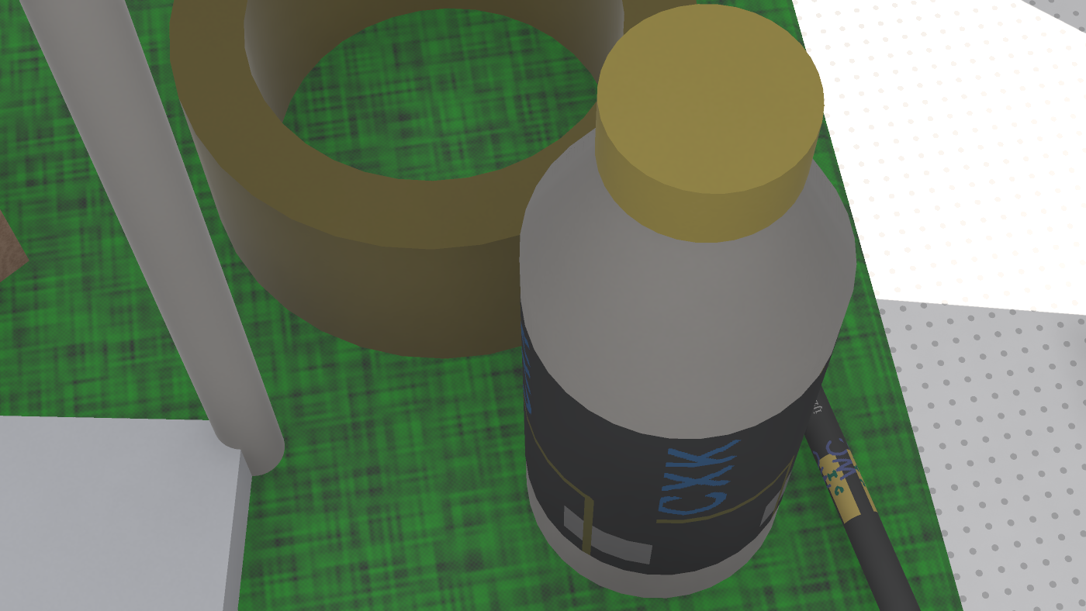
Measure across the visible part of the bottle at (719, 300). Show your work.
True span ≈ 5.0 cm
Edges: (520, 300), (849, 300)
Span in pixels = 849 − 520 = 329 px
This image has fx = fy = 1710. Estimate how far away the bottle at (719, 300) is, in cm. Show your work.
Depth = focal length × true span / span in pixels = 1710 × 5.0 / 329 = 26.0 cm
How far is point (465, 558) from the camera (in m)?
0.342
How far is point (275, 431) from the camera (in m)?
0.342
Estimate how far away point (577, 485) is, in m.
0.298
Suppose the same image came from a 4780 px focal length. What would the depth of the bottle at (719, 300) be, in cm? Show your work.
Depth = focal length × true span / span in pixels = 4780 × 5.0 / 329 = 72.6 cm
